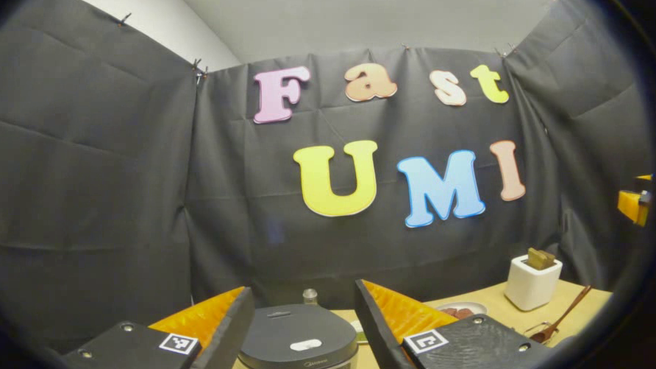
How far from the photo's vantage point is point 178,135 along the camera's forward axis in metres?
0.953

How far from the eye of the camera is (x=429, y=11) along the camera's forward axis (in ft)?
5.214

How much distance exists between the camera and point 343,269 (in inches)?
34.79

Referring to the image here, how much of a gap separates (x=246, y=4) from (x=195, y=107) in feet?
5.813

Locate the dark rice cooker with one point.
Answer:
[297,351]

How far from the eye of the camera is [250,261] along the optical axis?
3.085 feet

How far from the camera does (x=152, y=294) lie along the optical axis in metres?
0.640

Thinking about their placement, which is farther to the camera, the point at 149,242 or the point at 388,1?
the point at 388,1

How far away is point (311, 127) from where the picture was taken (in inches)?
40.05

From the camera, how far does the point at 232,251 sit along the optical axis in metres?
0.958

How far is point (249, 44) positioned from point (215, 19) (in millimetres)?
591

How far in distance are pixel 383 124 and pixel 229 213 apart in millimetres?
828

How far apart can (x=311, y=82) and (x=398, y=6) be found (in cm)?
174.2

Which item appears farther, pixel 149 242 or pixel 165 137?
pixel 165 137

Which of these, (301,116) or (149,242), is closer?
(149,242)

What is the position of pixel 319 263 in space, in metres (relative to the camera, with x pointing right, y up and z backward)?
(-0.028, -0.362, -0.901)

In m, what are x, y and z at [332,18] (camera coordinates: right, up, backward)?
(0.110, 1.971, -1.904)

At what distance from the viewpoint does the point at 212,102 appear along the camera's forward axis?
108.4 cm
